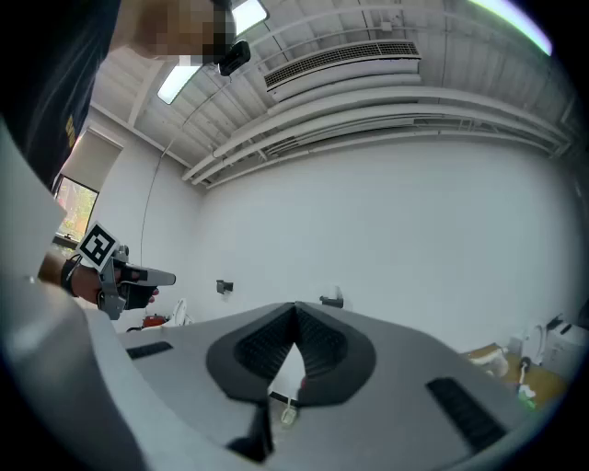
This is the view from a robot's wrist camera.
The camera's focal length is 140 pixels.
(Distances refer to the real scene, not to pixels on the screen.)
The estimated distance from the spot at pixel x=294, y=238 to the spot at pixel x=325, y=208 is 36.2cm.
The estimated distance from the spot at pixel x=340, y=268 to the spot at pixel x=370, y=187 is 68.8cm.
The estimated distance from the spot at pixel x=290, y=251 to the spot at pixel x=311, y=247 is 18.9cm.
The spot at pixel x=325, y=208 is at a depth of 113.3cm.
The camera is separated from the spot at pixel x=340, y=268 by 95.6cm.
